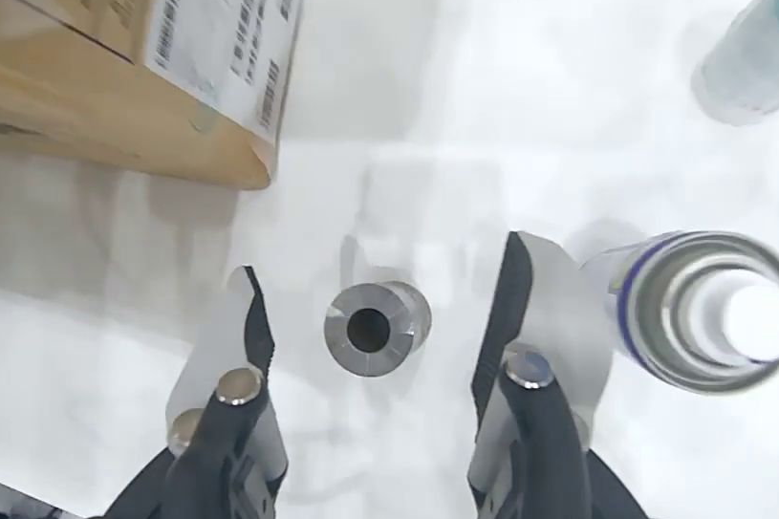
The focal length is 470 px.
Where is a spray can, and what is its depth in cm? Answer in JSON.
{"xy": [704, 309], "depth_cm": 10.6}
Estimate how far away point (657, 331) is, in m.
0.120
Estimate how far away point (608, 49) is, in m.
0.217
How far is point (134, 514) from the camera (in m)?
0.072
